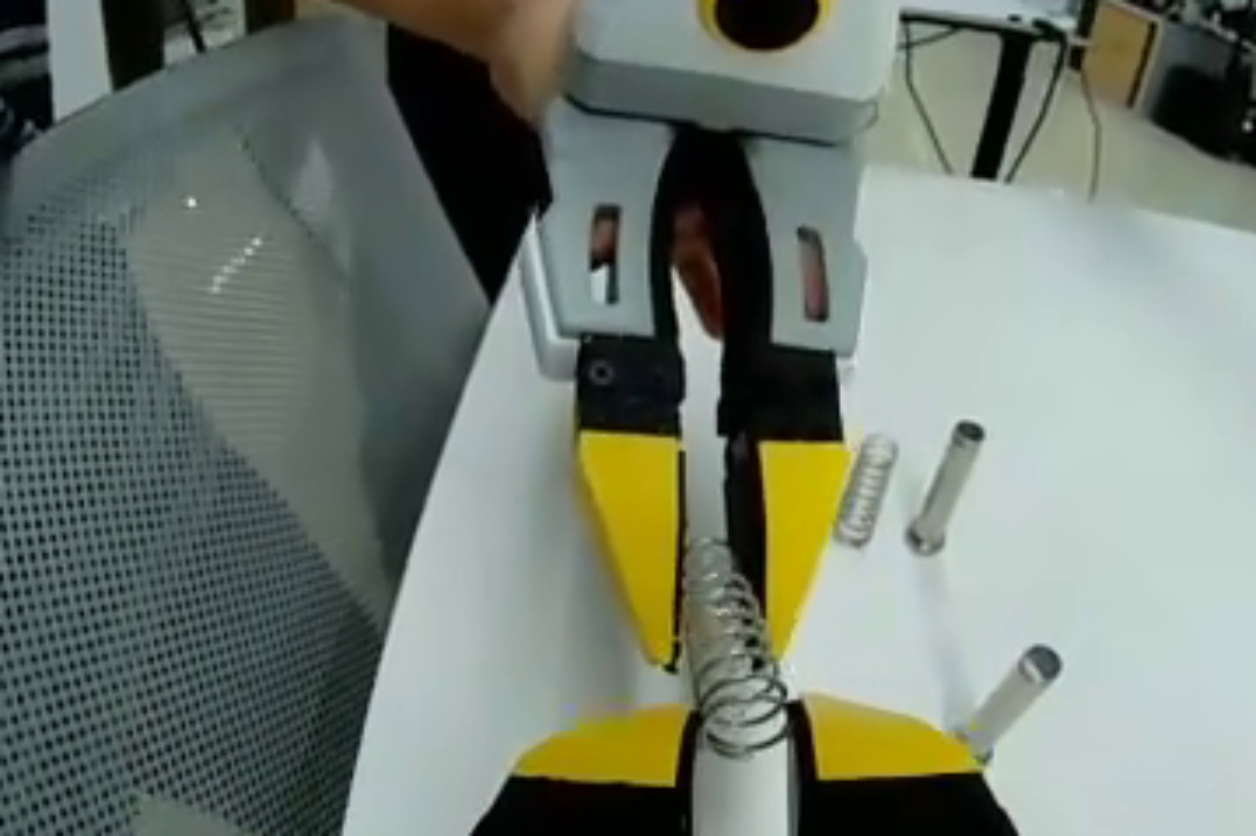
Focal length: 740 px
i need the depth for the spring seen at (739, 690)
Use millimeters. 123 millimeters
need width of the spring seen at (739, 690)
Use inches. 0.7 inches
